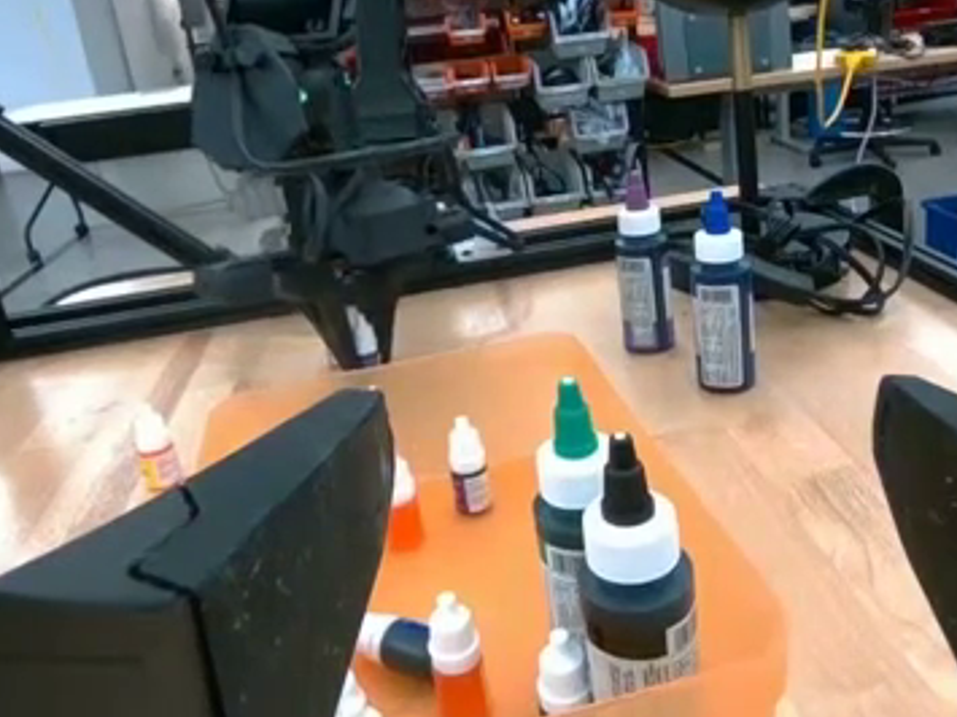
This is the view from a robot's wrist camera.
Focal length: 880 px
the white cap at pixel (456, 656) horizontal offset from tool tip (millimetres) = left by 43
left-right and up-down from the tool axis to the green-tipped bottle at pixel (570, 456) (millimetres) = left by 5, then down by 102
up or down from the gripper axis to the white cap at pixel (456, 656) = down
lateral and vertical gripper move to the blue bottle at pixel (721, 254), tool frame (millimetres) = right by 83, then down by 114
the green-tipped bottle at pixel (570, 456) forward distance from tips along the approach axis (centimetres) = 14.4
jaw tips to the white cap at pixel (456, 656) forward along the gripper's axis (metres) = 0.132
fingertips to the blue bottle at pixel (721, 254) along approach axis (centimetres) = 36.6
